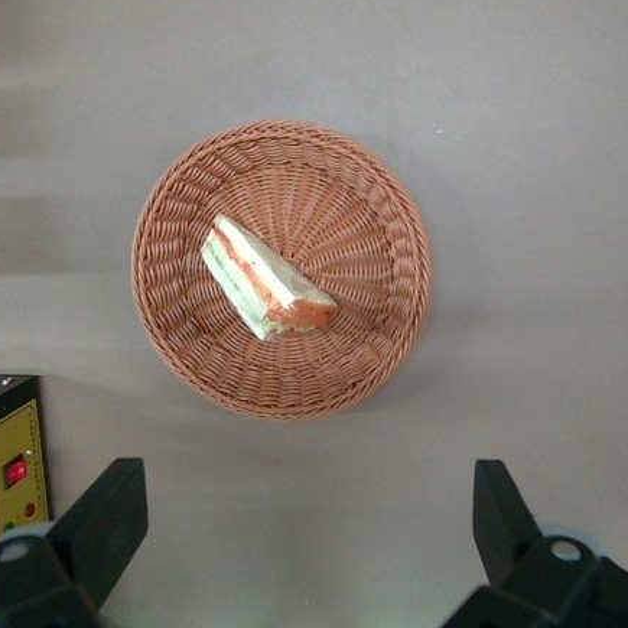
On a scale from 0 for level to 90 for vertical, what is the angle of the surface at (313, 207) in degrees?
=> 4
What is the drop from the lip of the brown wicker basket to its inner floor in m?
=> 0.04
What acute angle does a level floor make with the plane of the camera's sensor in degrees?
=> 14
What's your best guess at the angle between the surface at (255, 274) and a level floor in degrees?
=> 42
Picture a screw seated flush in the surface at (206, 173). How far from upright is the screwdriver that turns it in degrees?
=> 60
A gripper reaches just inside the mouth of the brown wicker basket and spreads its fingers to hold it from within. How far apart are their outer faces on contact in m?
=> 0.27
